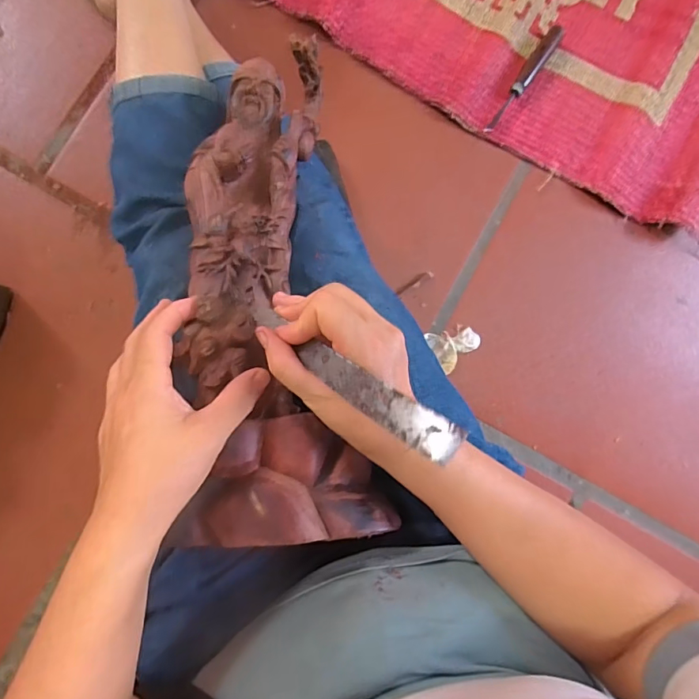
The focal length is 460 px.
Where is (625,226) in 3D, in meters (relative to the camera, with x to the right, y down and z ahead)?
(0.372, -0.166, 0.614)

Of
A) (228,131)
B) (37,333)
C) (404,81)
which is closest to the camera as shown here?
(228,131)

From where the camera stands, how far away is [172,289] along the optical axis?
380 millimetres

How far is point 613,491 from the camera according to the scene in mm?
605

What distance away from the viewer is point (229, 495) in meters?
0.289

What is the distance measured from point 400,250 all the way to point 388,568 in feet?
1.275

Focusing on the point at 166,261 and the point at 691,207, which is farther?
the point at 691,207

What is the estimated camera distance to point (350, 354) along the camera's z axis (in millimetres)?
260

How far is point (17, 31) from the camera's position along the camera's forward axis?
1.782ft

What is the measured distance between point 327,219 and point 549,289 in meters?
0.334

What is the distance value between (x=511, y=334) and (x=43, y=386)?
567mm

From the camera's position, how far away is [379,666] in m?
0.263

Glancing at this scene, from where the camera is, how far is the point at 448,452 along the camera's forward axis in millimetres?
221

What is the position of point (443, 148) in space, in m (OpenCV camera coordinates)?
(0.122, -0.261, 0.592)

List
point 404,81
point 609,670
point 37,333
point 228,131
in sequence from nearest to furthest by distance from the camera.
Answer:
point 609,670 → point 228,131 → point 37,333 → point 404,81

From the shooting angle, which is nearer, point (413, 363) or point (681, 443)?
point (413, 363)

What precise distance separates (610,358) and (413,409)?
47.8 centimetres

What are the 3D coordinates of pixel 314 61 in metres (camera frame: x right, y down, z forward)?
(-0.032, -0.265, 0.419)

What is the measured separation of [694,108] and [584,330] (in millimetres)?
345

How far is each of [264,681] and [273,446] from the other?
0.452ft

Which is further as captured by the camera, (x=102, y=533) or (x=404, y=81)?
(x=404, y=81)

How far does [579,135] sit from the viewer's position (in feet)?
2.008

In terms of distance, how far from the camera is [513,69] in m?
0.601
